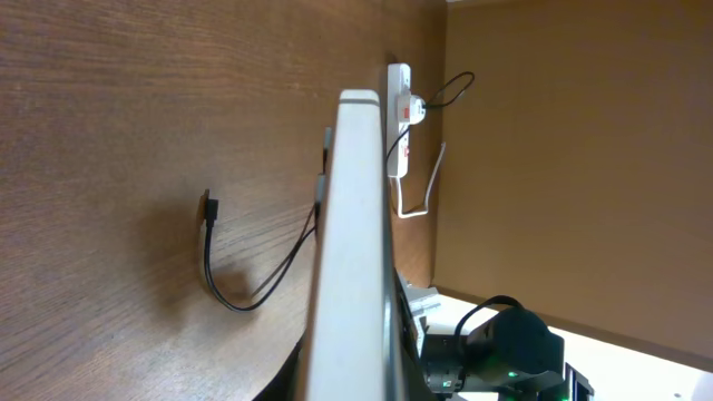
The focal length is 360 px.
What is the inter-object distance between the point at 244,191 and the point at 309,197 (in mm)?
115

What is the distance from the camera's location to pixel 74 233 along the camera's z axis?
23.1 cm

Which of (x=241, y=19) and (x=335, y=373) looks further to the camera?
(x=241, y=19)

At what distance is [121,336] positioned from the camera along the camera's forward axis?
10.48 inches

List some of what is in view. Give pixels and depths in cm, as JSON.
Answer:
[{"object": "socket", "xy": [394, 125], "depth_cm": 66.1}, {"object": "pale slab", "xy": [355, 245], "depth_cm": 7.9}]

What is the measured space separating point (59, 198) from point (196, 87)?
0.13 metres

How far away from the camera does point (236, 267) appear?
1.195 ft

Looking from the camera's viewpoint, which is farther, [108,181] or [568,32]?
[568,32]

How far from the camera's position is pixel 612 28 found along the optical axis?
0.79 meters

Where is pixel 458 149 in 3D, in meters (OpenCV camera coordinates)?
(0.284, -0.144, 1.016)

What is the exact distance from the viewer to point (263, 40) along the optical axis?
36.4 centimetres

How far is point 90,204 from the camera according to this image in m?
0.24

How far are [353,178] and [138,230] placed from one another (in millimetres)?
242

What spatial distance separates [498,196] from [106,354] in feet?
3.04

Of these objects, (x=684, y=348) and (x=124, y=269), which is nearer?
(x=124, y=269)

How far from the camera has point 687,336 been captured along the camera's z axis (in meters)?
0.83

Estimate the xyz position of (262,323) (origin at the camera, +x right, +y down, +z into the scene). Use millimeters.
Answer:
(-108, 139, 410)

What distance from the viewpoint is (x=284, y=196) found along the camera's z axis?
0.42 metres
